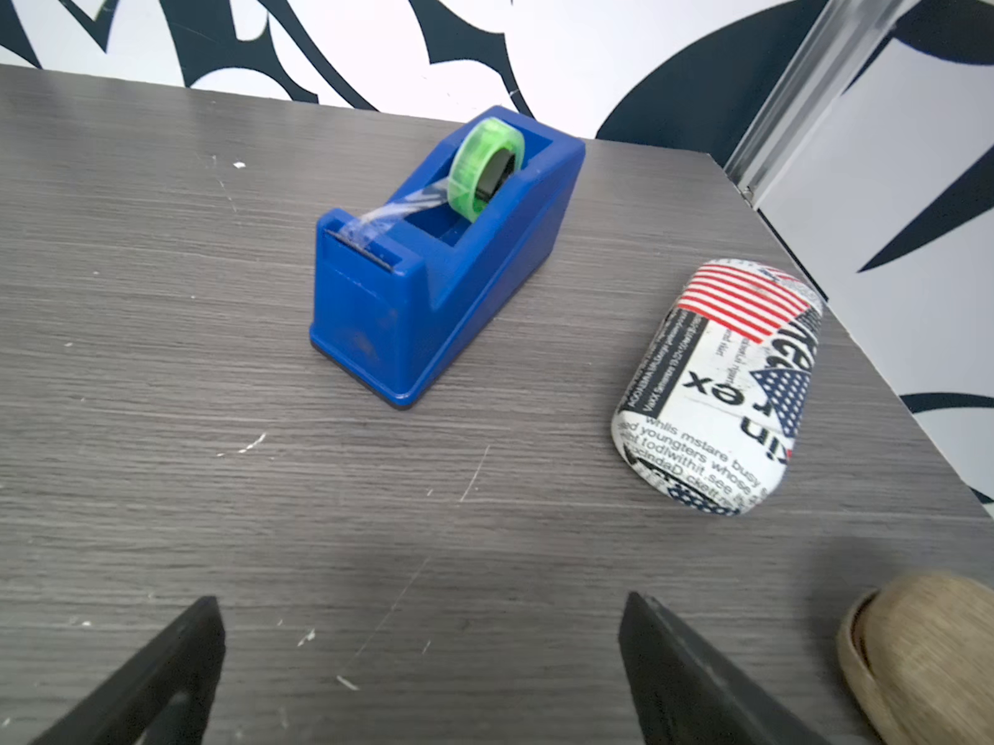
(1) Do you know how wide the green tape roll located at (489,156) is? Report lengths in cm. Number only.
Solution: 2.5
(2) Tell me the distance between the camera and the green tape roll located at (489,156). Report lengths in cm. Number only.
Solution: 18.8
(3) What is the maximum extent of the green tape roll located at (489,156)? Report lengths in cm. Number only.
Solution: 4.5
